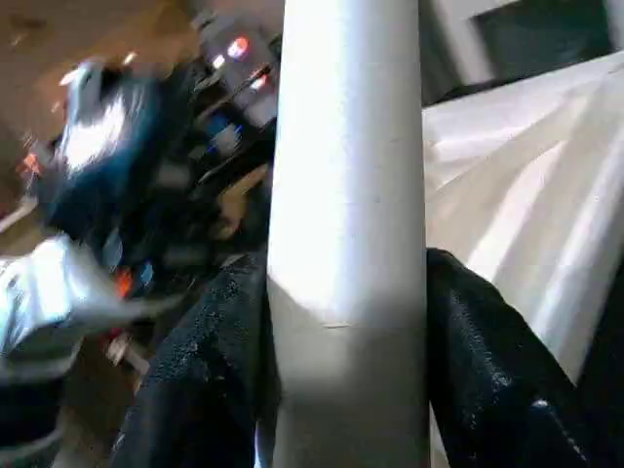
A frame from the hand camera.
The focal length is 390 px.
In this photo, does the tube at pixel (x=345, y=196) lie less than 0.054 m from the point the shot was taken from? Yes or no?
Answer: No.
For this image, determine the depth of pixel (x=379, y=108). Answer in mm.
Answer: Estimated at 91 mm.
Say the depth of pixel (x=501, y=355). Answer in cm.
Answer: Looks like 6.4 cm.
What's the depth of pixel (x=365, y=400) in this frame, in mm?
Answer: Its depth is about 77 mm.
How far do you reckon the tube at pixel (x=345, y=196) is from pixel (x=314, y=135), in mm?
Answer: Roughly 17 mm in a straight line.
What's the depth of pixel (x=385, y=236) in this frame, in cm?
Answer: It's about 8.5 cm away.
